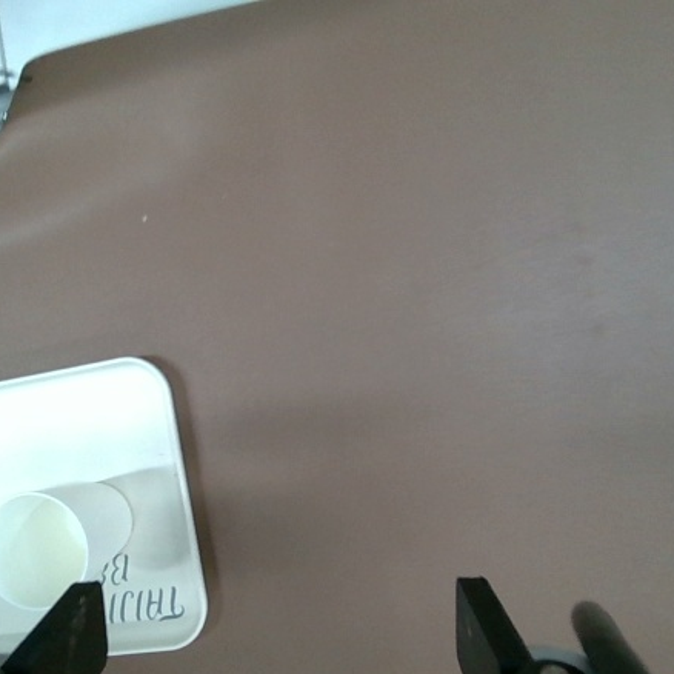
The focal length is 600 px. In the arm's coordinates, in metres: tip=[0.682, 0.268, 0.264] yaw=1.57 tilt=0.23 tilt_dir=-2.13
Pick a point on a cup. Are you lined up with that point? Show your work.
Cup: at (50, 539)
Going straight down, the gripper lands at: (373, 456)
Error right in the image ≈ -0.240 m
Error up in the image ≈ -0.062 m
Image right, in the arm's axes = (cos(yaw), sin(yaw)) = (cos(1.57), sin(1.57)) = (0.001, 1.000)
Image up, in the arm's axes = (-sin(yaw), cos(yaw)) = (-1.000, 0.001)
Move = error right × image right + error up × image up = -0.240 × (0.001, 1.000) + (-0.062) × (-1.000, 0.001) = (0.062, -0.240) m
Goal = tip + move = (0.682, 0.268) + (0.062, -0.240) = (0.744, 0.028) m
Distance to move = √(0.062² + (-0.240)²) = 0.248 m
Lined up (within 0.02 m)? 0.248 ≥ 0.02, so no
